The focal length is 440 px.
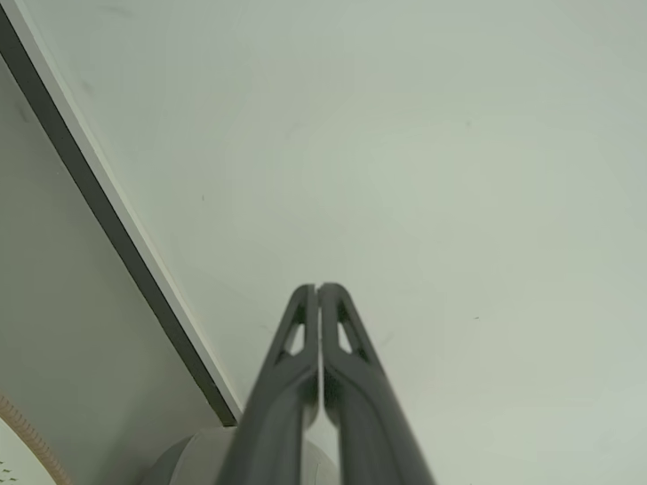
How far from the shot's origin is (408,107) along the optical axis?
1.961 feet

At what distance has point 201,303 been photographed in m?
0.81

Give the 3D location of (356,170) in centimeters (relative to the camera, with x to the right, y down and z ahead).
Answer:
(4.9, -10.6, 65.2)

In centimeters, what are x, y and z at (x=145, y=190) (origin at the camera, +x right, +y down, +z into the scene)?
(-28.8, -8.4, 69.4)

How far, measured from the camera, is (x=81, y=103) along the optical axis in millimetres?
627

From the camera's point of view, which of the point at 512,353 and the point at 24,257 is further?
the point at 512,353

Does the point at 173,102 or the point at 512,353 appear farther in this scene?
the point at 512,353

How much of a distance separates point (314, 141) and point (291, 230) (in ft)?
0.51

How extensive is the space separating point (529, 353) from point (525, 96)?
47.5 cm

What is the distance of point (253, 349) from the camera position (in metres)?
0.86

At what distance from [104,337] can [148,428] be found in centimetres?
19.7

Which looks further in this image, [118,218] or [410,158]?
[118,218]

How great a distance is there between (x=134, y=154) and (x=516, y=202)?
58.3cm

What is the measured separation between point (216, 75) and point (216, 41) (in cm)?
4.3

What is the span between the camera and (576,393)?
85.2cm

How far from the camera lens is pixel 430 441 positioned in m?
0.97

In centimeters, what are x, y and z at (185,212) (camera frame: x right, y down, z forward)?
(-22.8, -4.9, 71.0)

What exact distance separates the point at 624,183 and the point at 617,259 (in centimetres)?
13.5

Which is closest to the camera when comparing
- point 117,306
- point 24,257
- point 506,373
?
point 24,257

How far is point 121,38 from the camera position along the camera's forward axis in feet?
1.90

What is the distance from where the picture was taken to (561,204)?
0.65 meters

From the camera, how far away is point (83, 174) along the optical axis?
683 mm

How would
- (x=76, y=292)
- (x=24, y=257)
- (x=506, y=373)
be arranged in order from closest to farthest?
1. (x=24, y=257)
2. (x=76, y=292)
3. (x=506, y=373)
